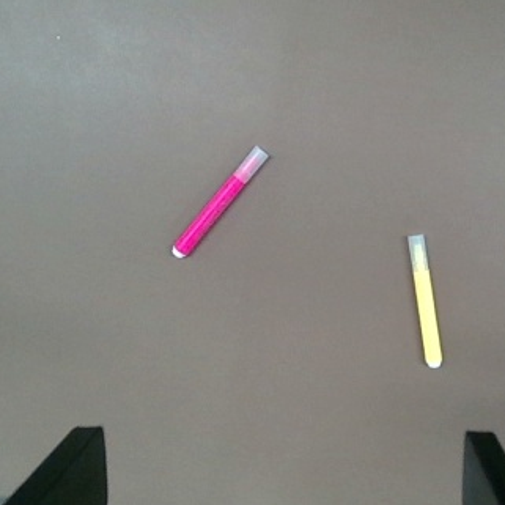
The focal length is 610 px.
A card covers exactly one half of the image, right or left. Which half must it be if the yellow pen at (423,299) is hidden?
Right

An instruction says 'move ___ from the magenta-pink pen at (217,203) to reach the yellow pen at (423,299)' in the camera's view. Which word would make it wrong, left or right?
Left

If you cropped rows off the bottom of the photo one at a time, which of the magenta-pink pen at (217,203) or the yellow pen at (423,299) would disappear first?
The yellow pen

